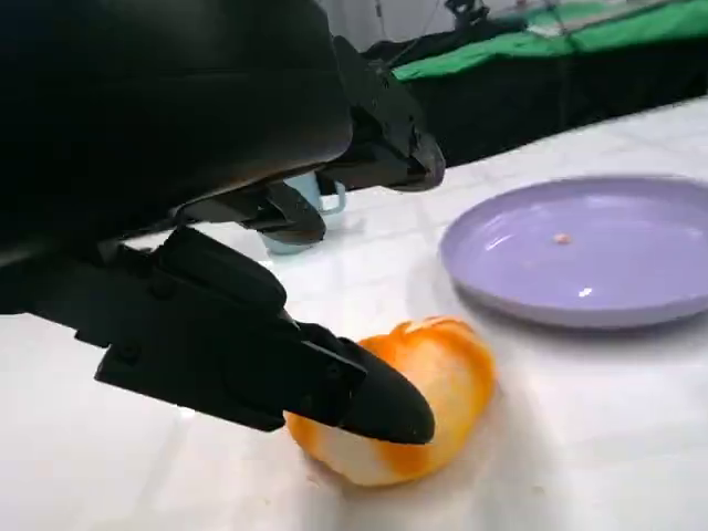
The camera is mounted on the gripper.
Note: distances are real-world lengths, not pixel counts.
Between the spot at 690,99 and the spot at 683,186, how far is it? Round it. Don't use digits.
Sixty-seven centimetres.
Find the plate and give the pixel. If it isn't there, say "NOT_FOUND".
643,260
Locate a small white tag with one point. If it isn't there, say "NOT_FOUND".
NOT_FOUND
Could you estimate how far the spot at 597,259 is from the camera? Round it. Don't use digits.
Thirty centimetres.
